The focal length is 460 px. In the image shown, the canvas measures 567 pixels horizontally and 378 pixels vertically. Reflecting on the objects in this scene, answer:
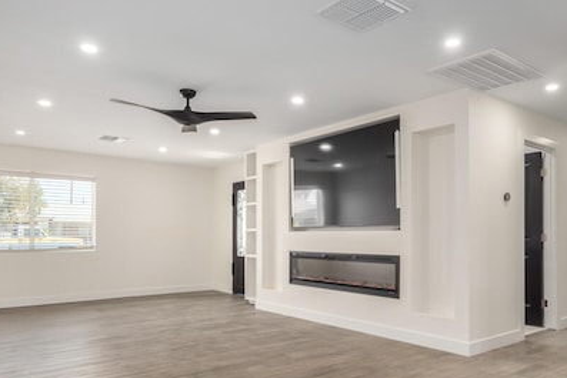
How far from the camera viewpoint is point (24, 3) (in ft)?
10.3

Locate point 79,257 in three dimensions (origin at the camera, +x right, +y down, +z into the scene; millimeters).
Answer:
(-3535, 1235, 8362)

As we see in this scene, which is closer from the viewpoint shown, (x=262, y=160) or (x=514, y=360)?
(x=514, y=360)

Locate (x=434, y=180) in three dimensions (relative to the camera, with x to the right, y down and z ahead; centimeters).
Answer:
(166, -9, 491)

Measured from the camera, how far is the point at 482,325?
429cm

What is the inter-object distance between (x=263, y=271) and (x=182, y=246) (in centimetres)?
290

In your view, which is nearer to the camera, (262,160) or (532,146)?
(532,146)

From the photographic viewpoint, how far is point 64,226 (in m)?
8.32

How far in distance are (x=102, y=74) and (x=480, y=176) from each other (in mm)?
3669

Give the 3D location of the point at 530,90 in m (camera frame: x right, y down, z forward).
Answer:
(2.44, -0.96, 4.42)

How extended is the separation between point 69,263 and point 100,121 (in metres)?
3.28

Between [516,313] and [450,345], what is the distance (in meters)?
0.99

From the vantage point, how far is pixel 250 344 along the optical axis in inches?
191

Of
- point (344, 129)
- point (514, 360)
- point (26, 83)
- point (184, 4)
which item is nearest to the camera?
point (184, 4)

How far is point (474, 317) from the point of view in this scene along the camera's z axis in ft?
13.9

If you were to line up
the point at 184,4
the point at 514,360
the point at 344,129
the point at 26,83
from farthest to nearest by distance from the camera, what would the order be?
the point at 344,129 > the point at 26,83 > the point at 514,360 > the point at 184,4

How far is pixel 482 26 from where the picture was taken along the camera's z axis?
10.4 feet

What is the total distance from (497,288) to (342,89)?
8.49 ft

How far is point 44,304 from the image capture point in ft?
26.0

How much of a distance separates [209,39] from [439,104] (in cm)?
245

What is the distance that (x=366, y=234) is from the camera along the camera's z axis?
5.46 meters

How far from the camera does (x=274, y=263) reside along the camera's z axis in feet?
23.7

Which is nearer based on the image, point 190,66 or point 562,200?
point 190,66
